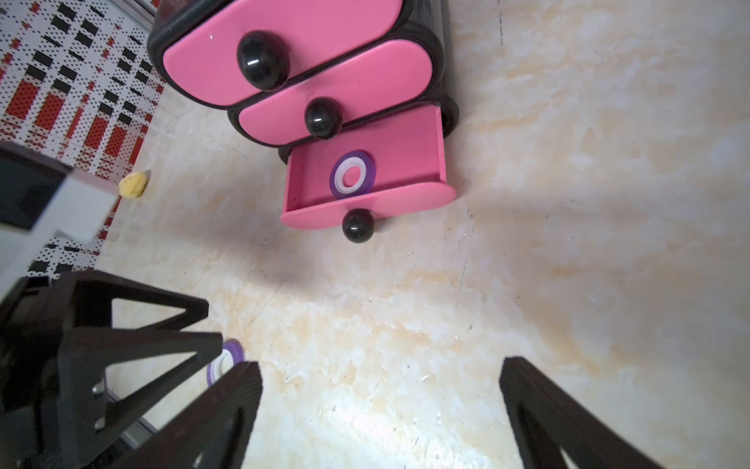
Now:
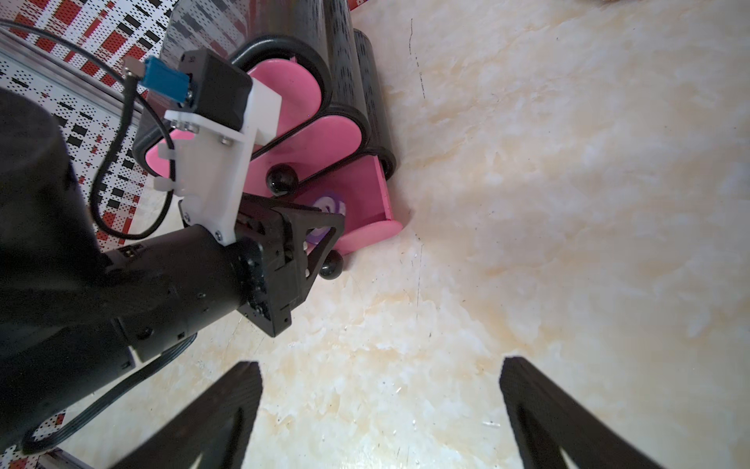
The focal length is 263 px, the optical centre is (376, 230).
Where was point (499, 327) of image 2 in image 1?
[558, 335]
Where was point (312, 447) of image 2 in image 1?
[320, 413]
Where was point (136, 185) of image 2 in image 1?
[150, 102]
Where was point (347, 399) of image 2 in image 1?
[364, 374]
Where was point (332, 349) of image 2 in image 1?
[353, 319]
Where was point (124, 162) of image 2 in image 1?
[138, 74]
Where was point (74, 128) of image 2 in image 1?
[84, 24]
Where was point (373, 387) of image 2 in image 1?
[395, 368]
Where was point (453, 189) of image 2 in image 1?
[524, 164]
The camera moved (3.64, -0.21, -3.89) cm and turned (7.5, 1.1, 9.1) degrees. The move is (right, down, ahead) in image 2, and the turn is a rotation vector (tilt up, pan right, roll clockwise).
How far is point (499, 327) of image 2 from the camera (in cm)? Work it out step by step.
Match in image 1: (558, 335)
Lens distortion: small
With the camera's turn undone = (558, 335) rotated by (-7.5, -1.1, -9.1) degrees = (578, 343)
Parallax in x = 578 - 499 = 79 px
Pixels from centre = 578 - 376 = 202 px
Depth = (focal length * move right - pixels from centre * move ahead) / parallax = (263 * 3.64 - 202 * (-3.89)) / 79 = (957.32 - (-785.78)) / 79 = 1743.1 / 79 = 22.1 cm
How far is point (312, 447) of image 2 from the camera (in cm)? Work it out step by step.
Match in image 1: (320, 413)
Lens distortion: small, but non-square pixels can throw off triangulation
Depth by eye ≈ 26.9 cm
